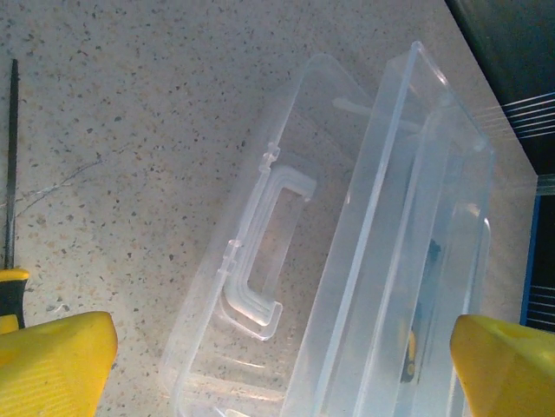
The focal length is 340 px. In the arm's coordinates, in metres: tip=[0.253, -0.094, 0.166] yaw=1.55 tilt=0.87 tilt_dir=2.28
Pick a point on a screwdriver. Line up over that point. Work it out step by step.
Screwdriver: at (12, 277)
Where the gripper would land: (121, 273)
Gap right in the image ≈ -0.055 m
Gap up in the image ≈ 0.004 m
Image right, in the arm's axes = (cos(yaw), sin(yaw)) = (cos(1.55), sin(1.55)) = (0.021, 1.000)
Image up, in the arm's axes = (-sin(yaw), cos(yaw)) = (-1.000, 0.021)
Move = gap right × image right + gap up × image up = -0.055 × (0.021, 1.000) + 0.004 × (-1.000, 0.021) = (-0.005, -0.055) m
Goal = tip + move = (0.253, -0.094) + (-0.005, -0.055) = (0.248, -0.149) m
Length of the move = √((-0.005)² + (-0.055)²) = 0.055 m
Already lined up (within 0.02 m)? 0.055 ≥ 0.02, so no
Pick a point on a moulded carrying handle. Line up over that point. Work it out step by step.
Moulded carrying handle: at (258, 307)
Where the gripper would land: (121, 273)
Gap right in the image ≈ 0.102 m
Gap up in the image ≈ -0.035 m
Image right, in the arm's axes = (cos(yaw), sin(yaw)) = (cos(1.55), sin(1.55)) = (0.021, 1.000)
Image up, in the arm's axes = (-sin(yaw), cos(yaw)) = (-1.000, 0.021)
Move = gap right × image right + gap up × image up = 0.102 × (0.021, 1.000) + (-0.035) × (-1.000, 0.021) = (0.037, 0.101) m
Goal = tip + move = (0.253, -0.094) + (0.037, 0.101) = (0.290, 0.007) m
Length of the move = √(0.037² + 0.101²) = 0.108 m
Already lined up (within 0.02 m)? 0.108 ≥ 0.02, so no
